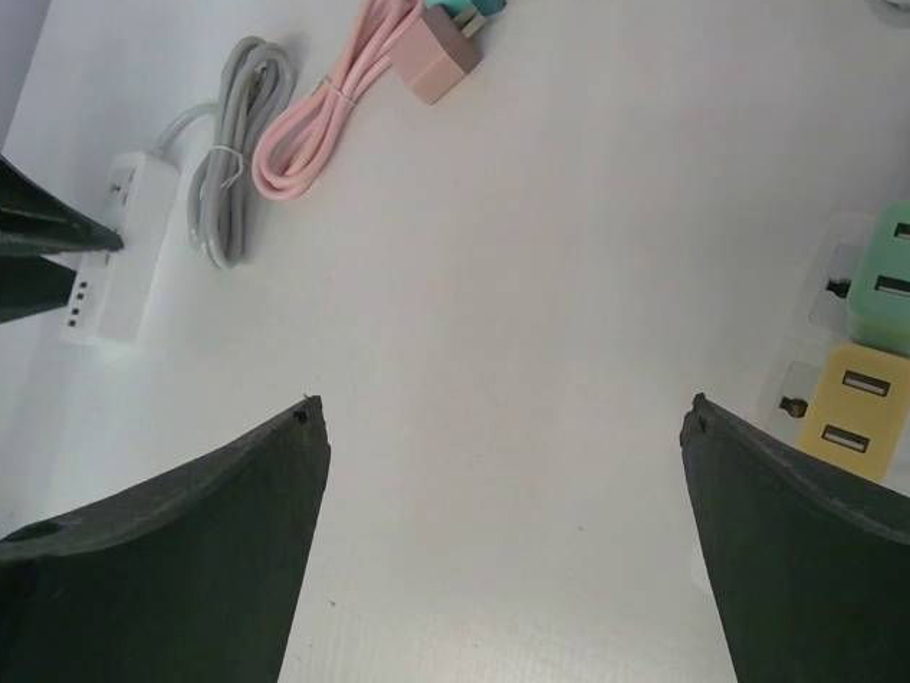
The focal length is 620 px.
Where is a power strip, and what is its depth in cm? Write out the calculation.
Pixel: (107, 302)
Endpoints: (96, 344), (148, 154)
Span in the image = sqrt((148 - 96)**2 + (344 - 154)**2) = 197 px
True span ~ 15.6 cm
Depth = focal length * true span / span in the image = 620 * 15.6 / 197 = 49.1 cm
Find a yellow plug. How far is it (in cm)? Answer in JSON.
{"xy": [851, 427], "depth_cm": 18.5}
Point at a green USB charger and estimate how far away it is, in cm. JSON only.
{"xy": [903, 283], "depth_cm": 18.8}
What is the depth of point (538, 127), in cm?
35.3
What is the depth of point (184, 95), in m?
0.530
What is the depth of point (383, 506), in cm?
34.3
